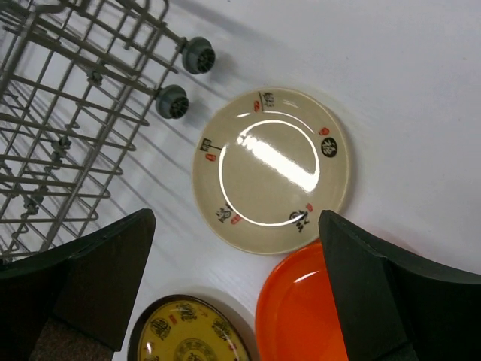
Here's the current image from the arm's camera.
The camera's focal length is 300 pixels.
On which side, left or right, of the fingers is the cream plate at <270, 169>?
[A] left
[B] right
[B]
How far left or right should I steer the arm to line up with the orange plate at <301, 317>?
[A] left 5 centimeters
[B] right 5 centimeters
[B]
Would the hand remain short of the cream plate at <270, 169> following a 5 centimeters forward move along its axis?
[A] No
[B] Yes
[B]
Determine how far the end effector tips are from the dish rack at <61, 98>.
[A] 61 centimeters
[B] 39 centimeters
[B]
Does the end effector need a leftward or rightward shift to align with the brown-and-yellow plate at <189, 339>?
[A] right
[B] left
[B]
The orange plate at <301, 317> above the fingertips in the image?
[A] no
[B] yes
[A]
